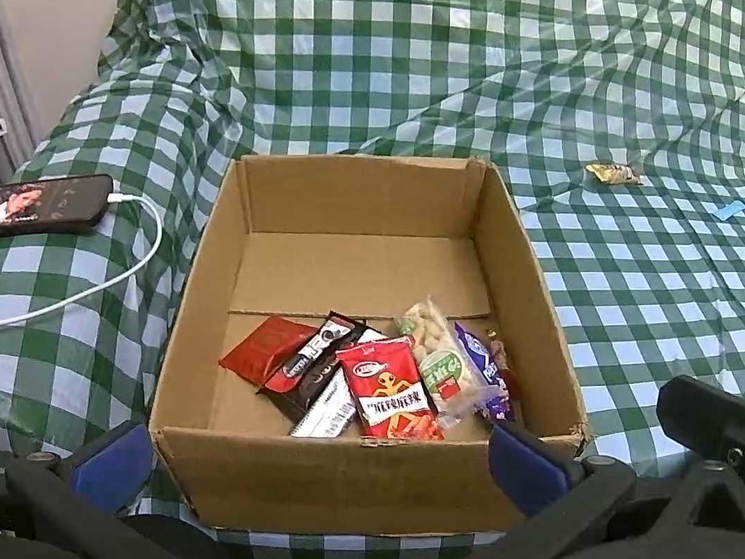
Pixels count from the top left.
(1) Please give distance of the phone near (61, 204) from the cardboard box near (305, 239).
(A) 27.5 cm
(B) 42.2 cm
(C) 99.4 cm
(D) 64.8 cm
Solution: (A) 27.5 cm
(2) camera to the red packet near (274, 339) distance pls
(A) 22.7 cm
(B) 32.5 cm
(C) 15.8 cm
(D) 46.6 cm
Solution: (D) 46.6 cm
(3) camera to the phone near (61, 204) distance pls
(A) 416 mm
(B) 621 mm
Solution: (A) 416 mm
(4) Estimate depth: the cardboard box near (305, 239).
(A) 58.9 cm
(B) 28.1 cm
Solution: (A) 58.9 cm
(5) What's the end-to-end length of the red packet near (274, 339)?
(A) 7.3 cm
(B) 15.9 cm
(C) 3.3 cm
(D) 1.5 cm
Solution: (A) 7.3 cm
